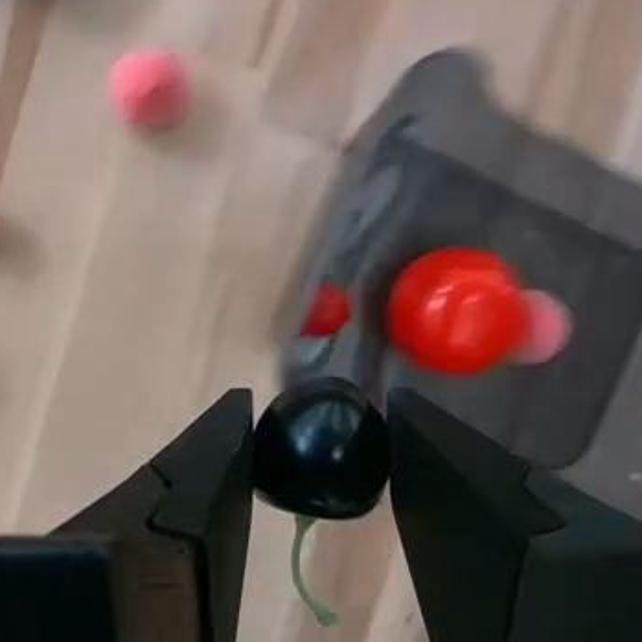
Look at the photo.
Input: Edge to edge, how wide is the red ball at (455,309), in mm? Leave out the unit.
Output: 59
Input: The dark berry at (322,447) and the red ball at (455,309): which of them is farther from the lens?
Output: red ball
